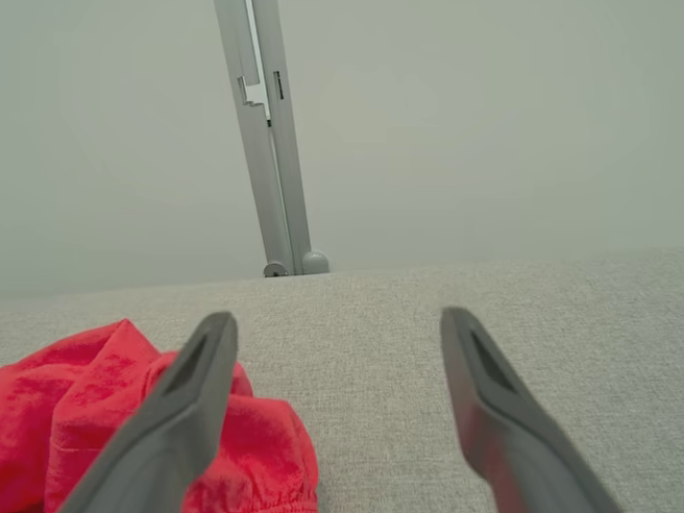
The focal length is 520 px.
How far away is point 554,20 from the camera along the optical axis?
0.638m

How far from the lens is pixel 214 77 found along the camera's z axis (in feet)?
2.184

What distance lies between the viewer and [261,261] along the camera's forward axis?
2.544 feet

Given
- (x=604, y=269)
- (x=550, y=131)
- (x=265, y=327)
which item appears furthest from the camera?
(x=550, y=131)

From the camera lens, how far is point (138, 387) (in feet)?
0.675

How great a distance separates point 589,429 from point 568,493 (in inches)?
8.64

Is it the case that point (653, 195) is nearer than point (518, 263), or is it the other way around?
point (518, 263)

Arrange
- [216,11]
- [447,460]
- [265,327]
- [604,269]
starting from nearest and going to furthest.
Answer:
[447,460]
[265,327]
[604,269]
[216,11]

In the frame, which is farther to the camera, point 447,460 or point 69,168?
point 69,168

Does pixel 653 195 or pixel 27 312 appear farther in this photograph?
pixel 653 195

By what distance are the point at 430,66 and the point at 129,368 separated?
0.568m

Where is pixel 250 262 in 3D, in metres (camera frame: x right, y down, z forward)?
(-0.139, 0.010, 0.776)

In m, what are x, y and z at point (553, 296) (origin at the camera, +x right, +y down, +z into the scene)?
(0.154, 0.030, 0.379)

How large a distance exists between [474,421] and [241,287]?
377mm

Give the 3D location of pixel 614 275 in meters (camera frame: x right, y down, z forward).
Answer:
(0.209, 0.015, 0.401)

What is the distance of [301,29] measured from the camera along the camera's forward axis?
0.653 m

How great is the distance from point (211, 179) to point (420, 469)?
571mm

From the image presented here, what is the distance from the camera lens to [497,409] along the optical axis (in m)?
0.081

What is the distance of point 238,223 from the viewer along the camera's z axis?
0.750 metres

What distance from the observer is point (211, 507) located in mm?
178

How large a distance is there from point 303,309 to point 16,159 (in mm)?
570

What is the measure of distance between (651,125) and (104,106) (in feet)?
2.359

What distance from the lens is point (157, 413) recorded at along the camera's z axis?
3.11 inches
